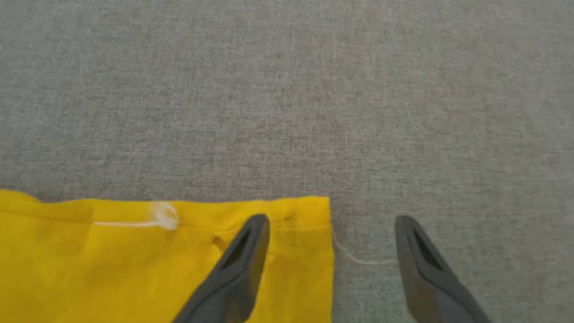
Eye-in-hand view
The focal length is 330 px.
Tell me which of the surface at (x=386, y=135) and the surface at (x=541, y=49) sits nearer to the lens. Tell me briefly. The surface at (x=386, y=135), I think.
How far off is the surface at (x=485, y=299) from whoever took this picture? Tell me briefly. 0.114 meters or so.
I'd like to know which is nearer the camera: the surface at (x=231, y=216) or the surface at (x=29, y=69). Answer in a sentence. The surface at (x=231, y=216) is nearer.
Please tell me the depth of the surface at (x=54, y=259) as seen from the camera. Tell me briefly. About 0.120 meters from the camera.
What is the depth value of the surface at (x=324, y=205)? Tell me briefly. 0.127 meters, roughly.
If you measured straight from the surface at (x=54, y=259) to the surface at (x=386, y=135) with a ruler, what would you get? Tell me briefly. Roughly 0.135 meters.
